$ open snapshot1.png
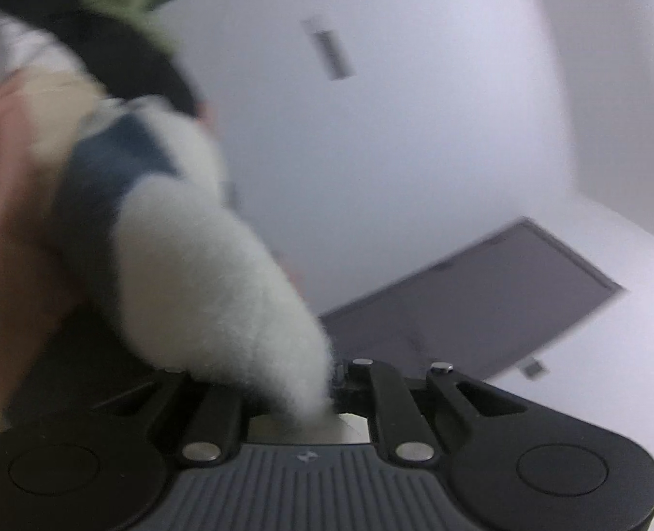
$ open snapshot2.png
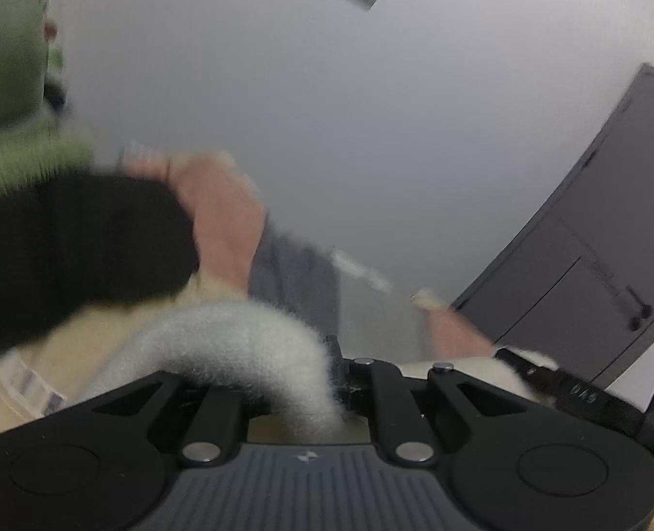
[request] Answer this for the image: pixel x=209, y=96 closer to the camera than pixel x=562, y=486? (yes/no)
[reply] No.
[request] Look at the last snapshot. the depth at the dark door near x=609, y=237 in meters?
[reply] Approximately 1.11 meters.
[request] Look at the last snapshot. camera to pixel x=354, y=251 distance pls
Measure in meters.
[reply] Approximately 1.62 meters.
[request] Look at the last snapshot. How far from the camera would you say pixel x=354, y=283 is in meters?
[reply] Approximately 0.56 meters.
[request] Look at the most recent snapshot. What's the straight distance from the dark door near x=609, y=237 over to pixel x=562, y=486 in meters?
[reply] Approximately 1.53 meters.
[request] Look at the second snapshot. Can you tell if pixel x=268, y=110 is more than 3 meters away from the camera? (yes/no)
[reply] No.
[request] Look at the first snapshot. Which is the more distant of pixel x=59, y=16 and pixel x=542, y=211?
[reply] Pixel x=542, y=211.
